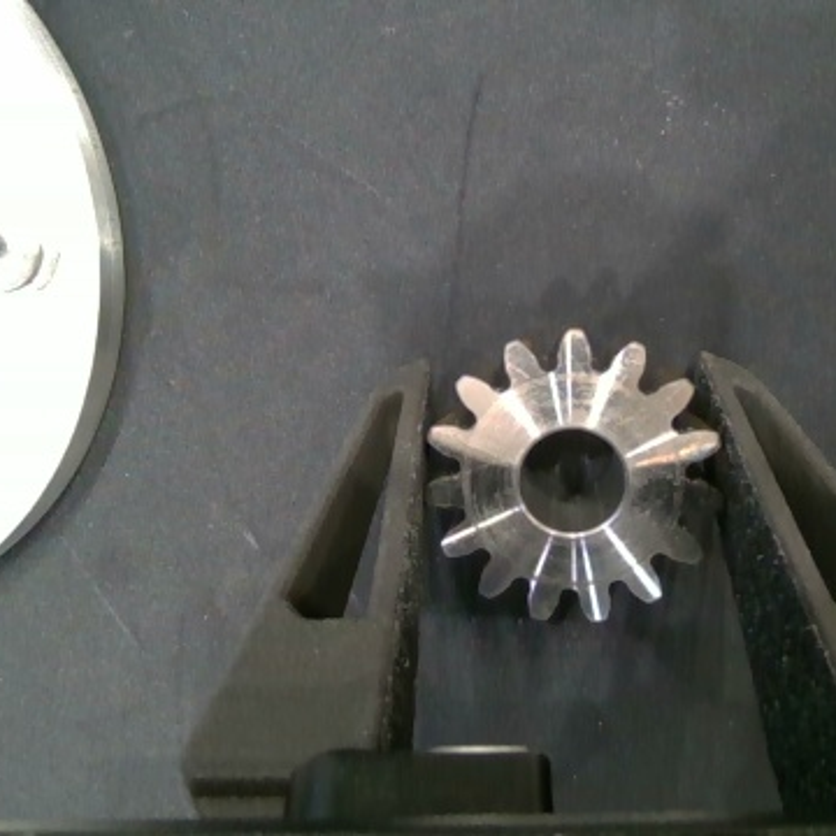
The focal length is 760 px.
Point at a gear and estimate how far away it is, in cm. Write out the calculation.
Position in the image: (567, 486)
Opposite edges: (546, 617), (587, 342)
Size in the image = sqrt((587 - 546)^2 + (617 - 342)^2) = 278 px
Actual size ≈ 4.2 cm
Depth = focal length * actual size / size in the image = 760 * 4.2 / 278 = 11.5 cm
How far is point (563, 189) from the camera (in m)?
0.123
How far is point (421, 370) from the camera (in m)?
0.123
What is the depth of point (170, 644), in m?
0.144
